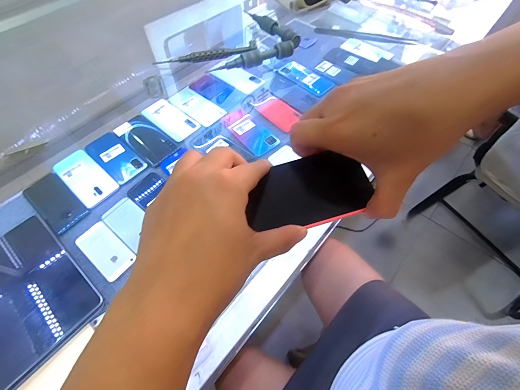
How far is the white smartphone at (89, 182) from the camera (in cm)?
56.1
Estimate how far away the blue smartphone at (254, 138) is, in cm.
61.7
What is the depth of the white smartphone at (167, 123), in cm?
64.7
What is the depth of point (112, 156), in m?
0.58
